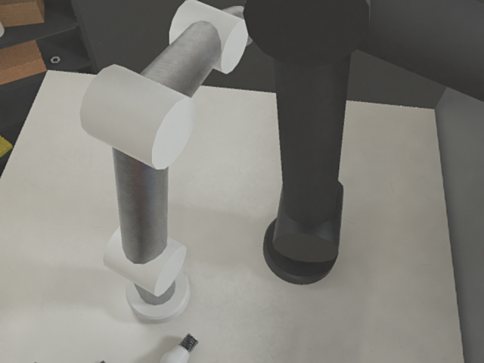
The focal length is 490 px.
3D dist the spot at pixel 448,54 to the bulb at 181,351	60.0 cm
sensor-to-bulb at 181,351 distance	79.8 cm
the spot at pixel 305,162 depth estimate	61.5 cm
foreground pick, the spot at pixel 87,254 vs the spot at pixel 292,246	The spot at pixel 292,246
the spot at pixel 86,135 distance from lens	106.3 cm
